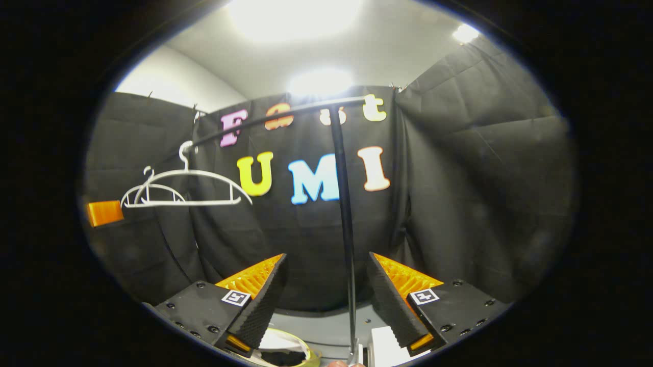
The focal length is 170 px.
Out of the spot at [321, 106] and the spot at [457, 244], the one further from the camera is the spot at [457, 244].
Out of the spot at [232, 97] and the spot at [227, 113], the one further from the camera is the spot at [232, 97].
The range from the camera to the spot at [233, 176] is 100.3 centimetres.
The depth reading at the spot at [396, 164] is 97.2 centimetres.
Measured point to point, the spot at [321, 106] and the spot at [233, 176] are 99.8 centimetres apart.
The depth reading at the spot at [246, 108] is 107.4 centimetres.
